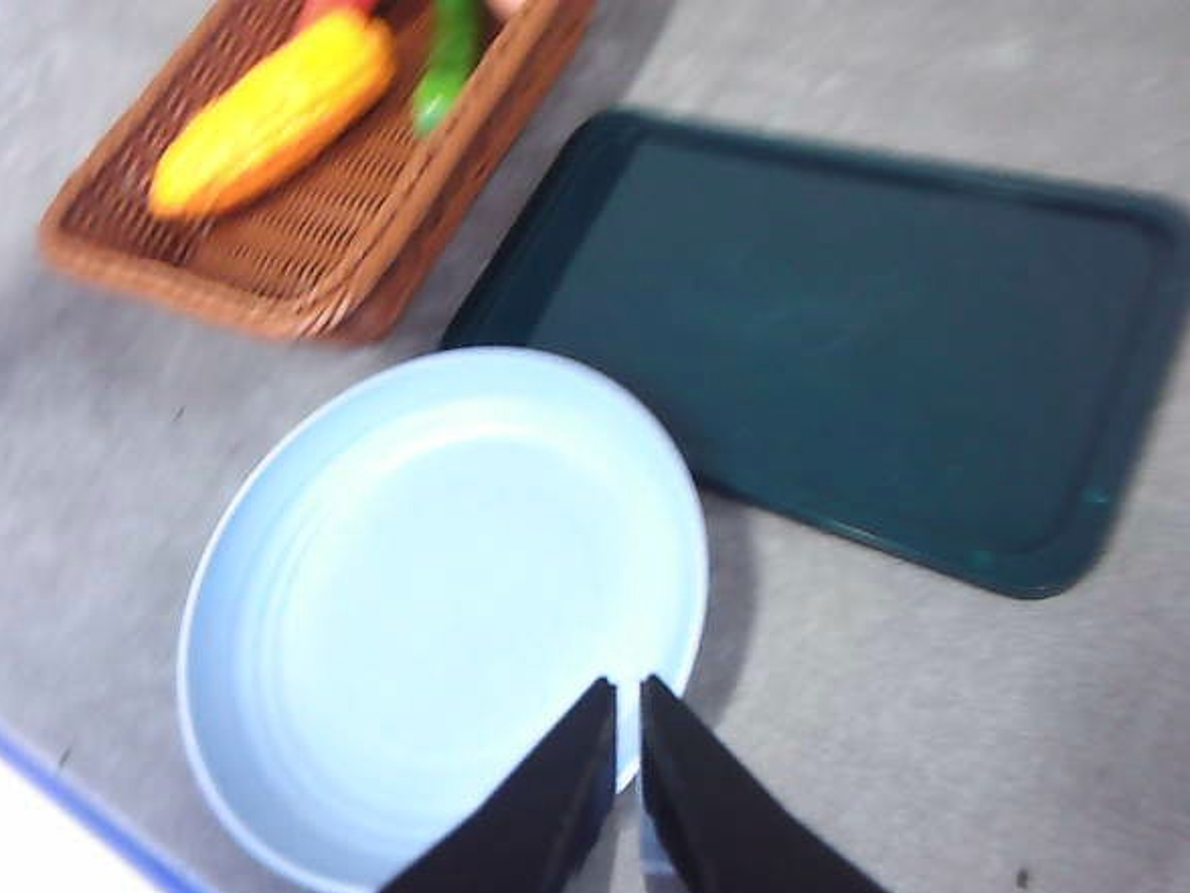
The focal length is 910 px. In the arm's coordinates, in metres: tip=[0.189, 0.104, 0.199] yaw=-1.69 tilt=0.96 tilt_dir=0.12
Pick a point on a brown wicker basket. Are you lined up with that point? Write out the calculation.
Brown wicker basket: pixel (312, 248)
Going straight down, the gripper lands at: (813, 889)
Error right in the picture ≈ -0.207 m
Error up in the picture ≈ 0.290 m
Picture right, in the arm's axes = (cos(yaw), sin(yaw)) = (cos(-1.69), sin(-1.69)) = (-0.119, -0.993)
Picture up, in the arm's axes = (-sin(yaw), cos(yaw)) = (0.993, -0.119)
Move = error right · picture right + error up · picture up = -0.207 · (-0.119, -0.993) + 0.290 · (0.993, -0.119) = (0.313, 0.171) m
New position = tip + move = (0.189, 0.104) + (0.313, 0.171) = (0.502, 0.275) m
Length of the move = √(0.313² + 0.171²) = 0.357 m
Lined up (within 0.02 m)? 0.357 ≥ 0.02, so no
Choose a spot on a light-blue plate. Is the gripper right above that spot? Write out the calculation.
Light-blue plate: pixel (470, 541)
Going straight down, the gripper lands at: (813, 889)
Error right in the picture ≈ -0.118 m
Error up in the picture ≈ 0.127 m
Picture right, in the arm's axes = (cos(yaw), sin(yaw)) = (cos(-1.69), sin(-1.69)) = (-0.119, -0.993)
Picture up, in the arm's axes = (-sin(yaw), cos(yaw)) = (0.993, -0.119)
Move = error right · picture right + error up · picture up = -0.118 · (-0.119, -0.993) + 0.127 · (0.993, -0.119) = (0.140, 0.102) m
New position = tip + move = (0.189, 0.104) + (0.140, 0.102) = (0.329, 0.206) m
Length of the move = √(0.140² + 0.102²) = 0.173 m
Lined up (within 0.02 m)? 0.173 ≥ 0.02, so no
